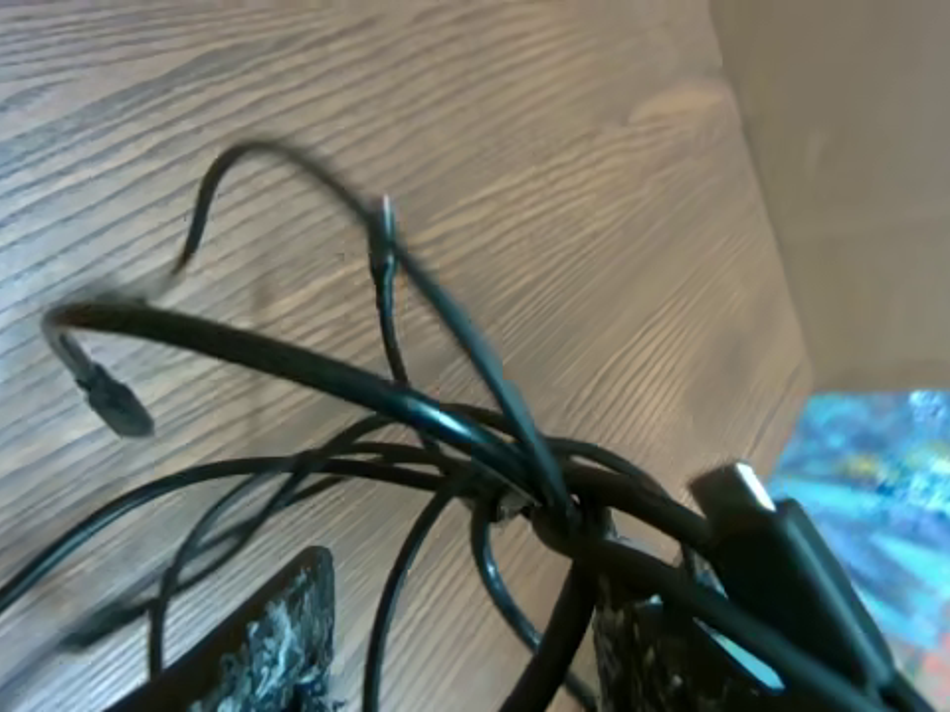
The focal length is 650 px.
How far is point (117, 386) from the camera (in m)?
0.266
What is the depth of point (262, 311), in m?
0.313
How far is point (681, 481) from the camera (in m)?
0.585
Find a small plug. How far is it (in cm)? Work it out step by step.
Location: (117, 406)
Edges: (89, 377), (147, 434)
Size in the image = √((147 − 89)² + (434 − 377)²) = 81 px
Actual size ≈ 3.2 cm
Distance from the camera = focal length × actual size / size in the image = 650 × 3.2 / 81 = 25.7 cm
